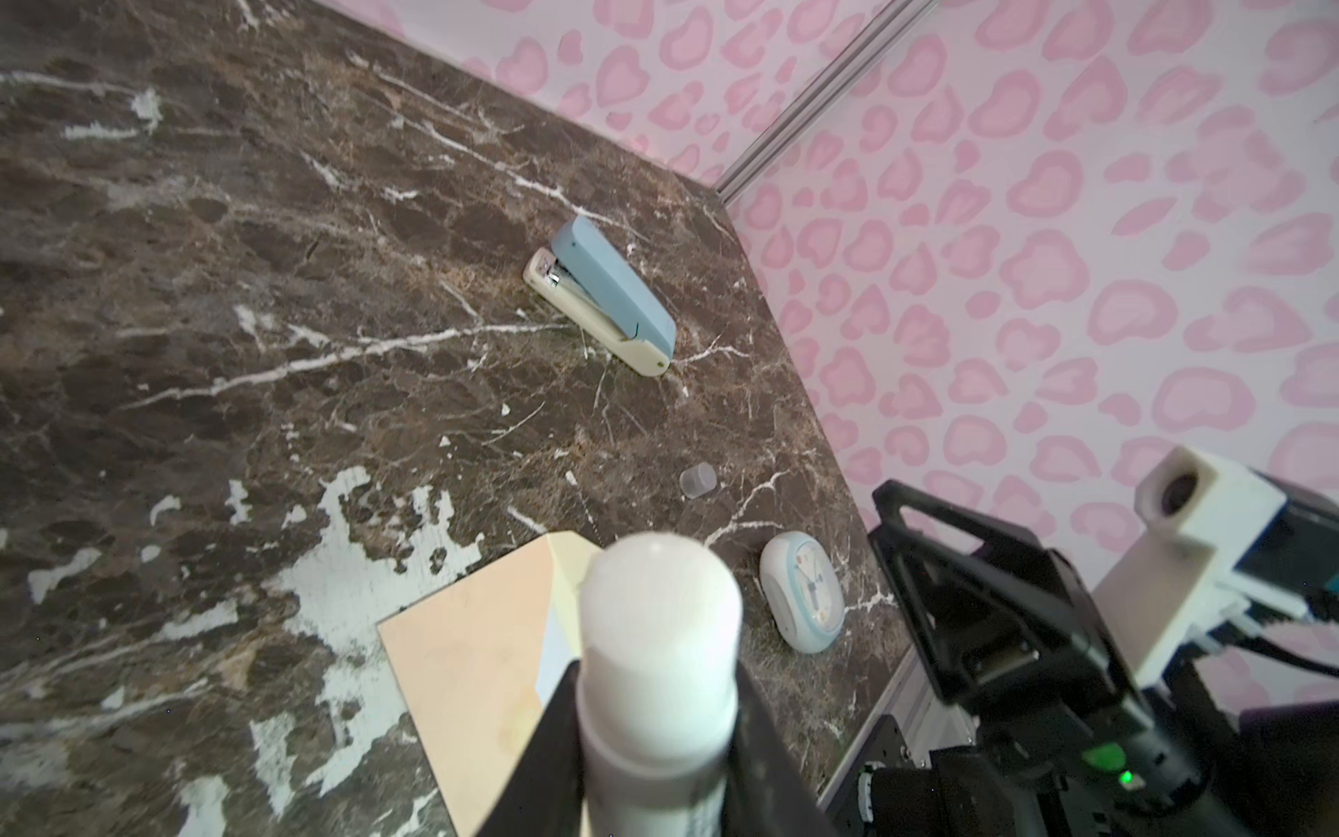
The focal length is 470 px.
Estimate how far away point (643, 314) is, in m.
0.41
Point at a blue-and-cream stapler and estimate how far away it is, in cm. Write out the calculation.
Pixel: (579, 274)
Endpoints: (551, 245), (669, 363)
Apparent size = √((669 − 551)² + (363 − 245)²) = 167 px
Actual size ≈ 14.1 cm
Depth = focal length × actual size / apparent size = 470 × 14.1 / 167 = 39.7 cm
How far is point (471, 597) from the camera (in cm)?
27.3
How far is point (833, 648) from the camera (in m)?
0.50
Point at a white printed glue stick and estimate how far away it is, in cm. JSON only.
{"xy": [662, 605], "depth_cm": 6.4}
